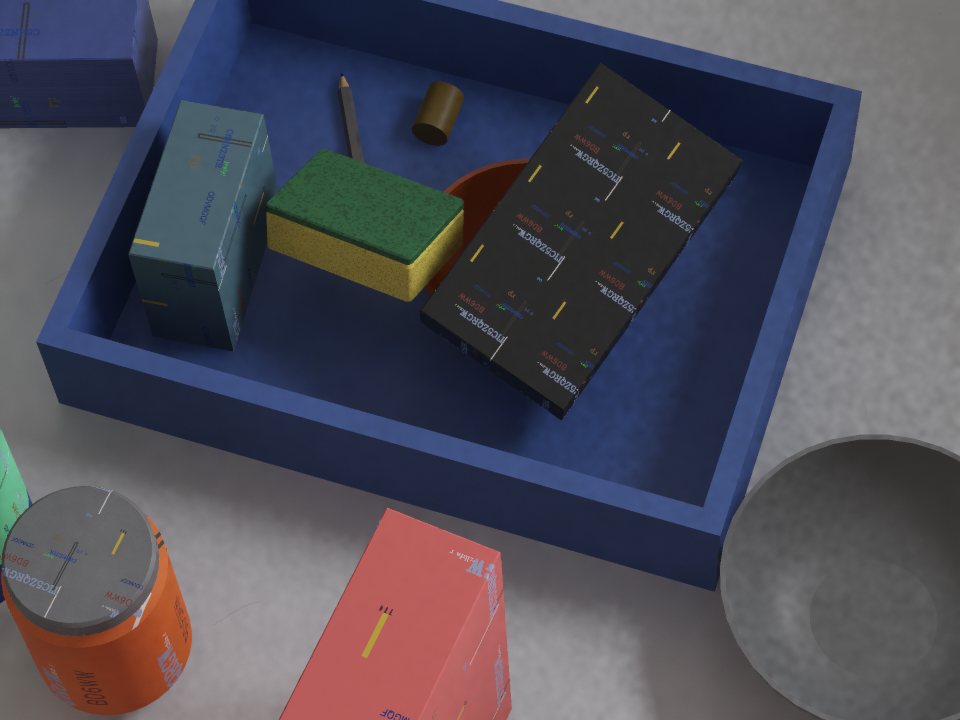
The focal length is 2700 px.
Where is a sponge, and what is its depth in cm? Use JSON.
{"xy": [365, 224], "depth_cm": 153.1}
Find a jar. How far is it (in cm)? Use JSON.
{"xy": [96, 600], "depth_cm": 138.9}
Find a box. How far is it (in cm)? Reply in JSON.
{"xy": [205, 225], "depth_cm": 152.3}
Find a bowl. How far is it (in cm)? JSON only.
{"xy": [852, 579], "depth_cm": 150.9}
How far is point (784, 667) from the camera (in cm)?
147.1
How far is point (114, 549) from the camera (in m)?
1.40
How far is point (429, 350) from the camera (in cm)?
158.9
